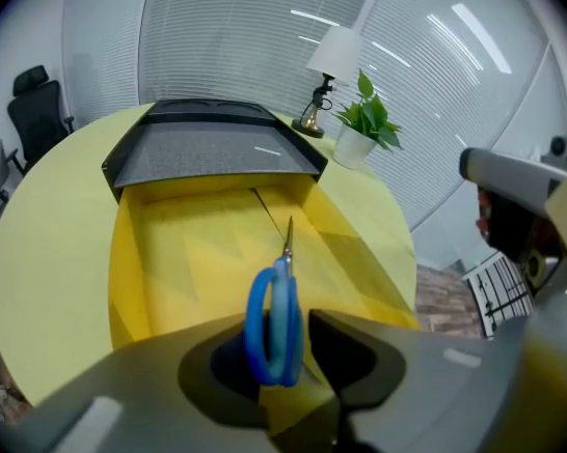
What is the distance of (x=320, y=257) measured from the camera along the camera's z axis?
0.549ft

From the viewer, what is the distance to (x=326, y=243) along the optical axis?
7.15 inches

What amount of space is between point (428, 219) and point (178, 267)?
5.111 feet

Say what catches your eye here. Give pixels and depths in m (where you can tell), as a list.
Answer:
- blades (288, 241)
- tray floor (190, 270): 0.120 m

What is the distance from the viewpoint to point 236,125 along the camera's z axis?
0.211m

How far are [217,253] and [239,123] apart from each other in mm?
205

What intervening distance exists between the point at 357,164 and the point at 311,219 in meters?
0.304

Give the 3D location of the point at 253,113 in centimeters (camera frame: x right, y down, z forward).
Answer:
(-5.1, -19.5, 23.5)

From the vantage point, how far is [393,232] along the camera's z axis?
0.268 meters

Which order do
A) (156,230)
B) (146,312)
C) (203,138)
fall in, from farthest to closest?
(203,138) > (156,230) > (146,312)

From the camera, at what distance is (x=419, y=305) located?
1.133 metres

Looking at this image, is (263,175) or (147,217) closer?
(147,217)

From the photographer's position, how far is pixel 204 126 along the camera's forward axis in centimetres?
18.3

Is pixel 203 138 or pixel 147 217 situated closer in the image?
pixel 147 217

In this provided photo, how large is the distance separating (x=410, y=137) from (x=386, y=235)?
82.7 centimetres

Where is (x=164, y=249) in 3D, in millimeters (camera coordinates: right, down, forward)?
(-109, 20, 123)

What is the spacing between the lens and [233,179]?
177 mm

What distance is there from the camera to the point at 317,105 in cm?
45.3
